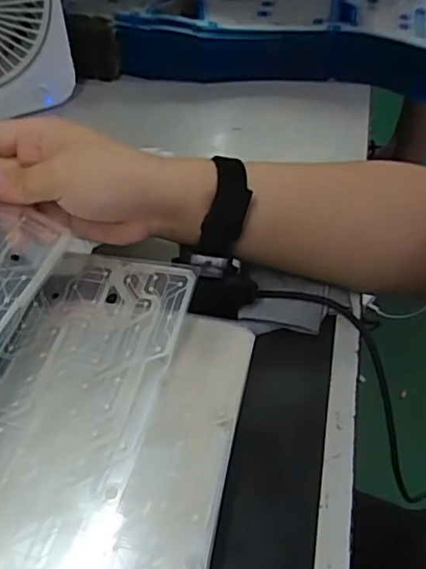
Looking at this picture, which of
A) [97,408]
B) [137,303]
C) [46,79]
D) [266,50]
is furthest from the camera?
[266,50]

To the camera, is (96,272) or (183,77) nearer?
(96,272)

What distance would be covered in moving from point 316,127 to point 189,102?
0.145 metres

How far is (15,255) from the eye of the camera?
1.148 ft

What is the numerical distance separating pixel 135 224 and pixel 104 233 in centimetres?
2.3

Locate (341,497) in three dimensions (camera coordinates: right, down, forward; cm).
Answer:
(7.6, 12.7, 33.4)

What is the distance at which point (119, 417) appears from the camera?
1.106ft

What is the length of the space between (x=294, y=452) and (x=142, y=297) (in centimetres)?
14.2

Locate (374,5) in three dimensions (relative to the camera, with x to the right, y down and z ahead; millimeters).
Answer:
(187, -324, 703)

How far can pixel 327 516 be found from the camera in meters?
0.327

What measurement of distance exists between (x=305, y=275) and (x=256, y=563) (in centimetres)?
21.4

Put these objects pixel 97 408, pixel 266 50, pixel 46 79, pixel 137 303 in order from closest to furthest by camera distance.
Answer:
pixel 97 408 < pixel 137 303 < pixel 46 79 < pixel 266 50

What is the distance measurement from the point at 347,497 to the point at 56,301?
9.11 inches

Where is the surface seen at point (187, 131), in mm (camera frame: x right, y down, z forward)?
(-29, -161, 610)

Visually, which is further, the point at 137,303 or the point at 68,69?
the point at 68,69

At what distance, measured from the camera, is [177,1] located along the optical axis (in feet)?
2.276

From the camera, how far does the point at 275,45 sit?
0.669 metres

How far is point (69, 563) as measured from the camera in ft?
0.918

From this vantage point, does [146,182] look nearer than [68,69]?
Yes

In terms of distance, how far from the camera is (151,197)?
1.215 ft

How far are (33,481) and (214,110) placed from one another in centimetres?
46.5

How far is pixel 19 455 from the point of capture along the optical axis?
1.052 feet

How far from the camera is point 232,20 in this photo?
665 millimetres
